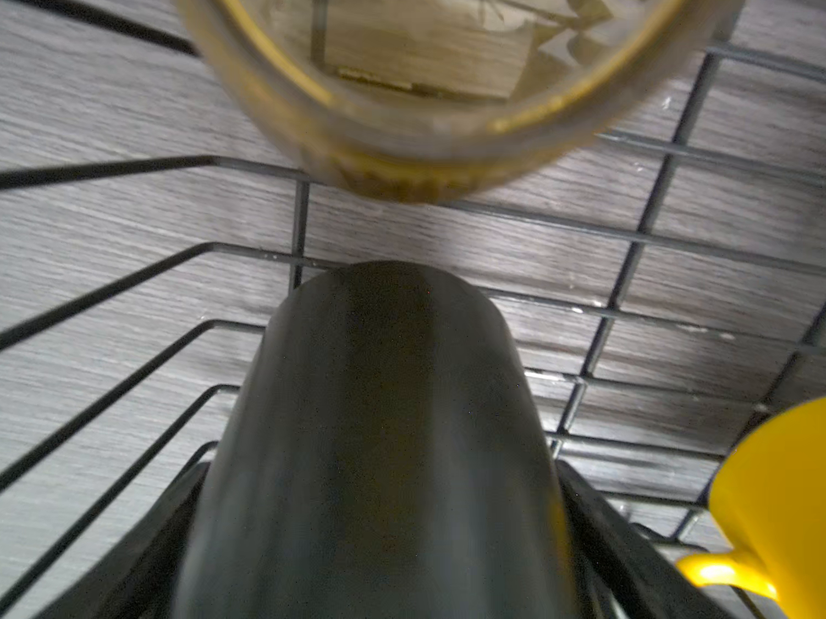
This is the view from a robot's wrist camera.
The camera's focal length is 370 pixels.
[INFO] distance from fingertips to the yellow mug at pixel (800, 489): 15.4 centimeters
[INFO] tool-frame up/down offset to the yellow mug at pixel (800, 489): 3.2 centimeters down
